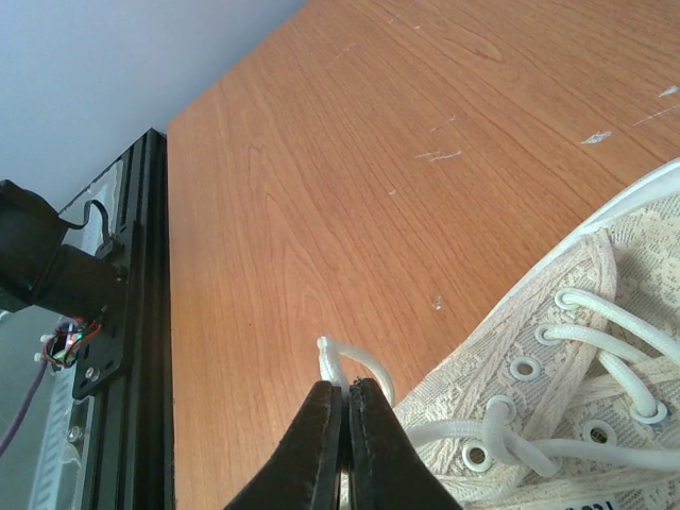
### How far is the spot at pixel (x=147, y=320) from me, looking through this camera?
(a) 22.8 inches (b) 14.8 inches
b

### Say the depth of the spot at pixel (x=360, y=283).
(a) 10.3 inches (b) 17.3 inches
a

### Looking at this photo, is the spot at pixel (x=211, y=475) or the spot at pixel (x=534, y=241) farther from where the picture was taken?
(a) the spot at pixel (x=211, y=475) (b) the spot at pixel (x=534, y=241)
a

### Report the depth value at the spot at pixel (x=350, y=245).
(a) 19.9 inches (b) 11.1 inches
b

### closer to camera: the spot at pixel (x=405, y=160) or the spot at pixel (x=261, y=210)?
(a) the spot at pixel (x=261, y=210) (b) the spot at pixel (x=405, y=160)
b

